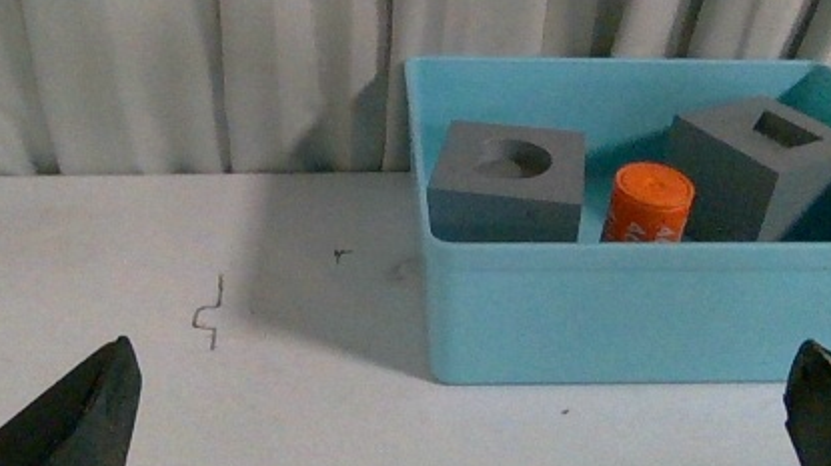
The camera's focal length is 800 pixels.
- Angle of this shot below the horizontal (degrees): 35°
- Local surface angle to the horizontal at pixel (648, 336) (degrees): 86°
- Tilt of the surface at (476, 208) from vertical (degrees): 2°
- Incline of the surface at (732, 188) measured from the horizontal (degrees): 89°
